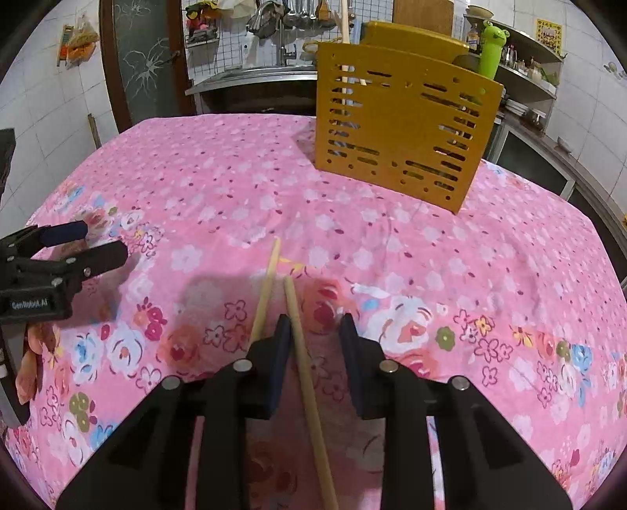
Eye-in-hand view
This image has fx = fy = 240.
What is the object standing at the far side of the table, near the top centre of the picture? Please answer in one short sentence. It is a mustard-yellow plastic basket with slotted sides.
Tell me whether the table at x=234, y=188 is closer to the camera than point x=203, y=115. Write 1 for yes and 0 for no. 1
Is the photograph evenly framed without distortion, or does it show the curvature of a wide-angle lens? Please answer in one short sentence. The photograph shows the curvature of a wide-angle lens.
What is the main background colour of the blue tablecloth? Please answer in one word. Pink
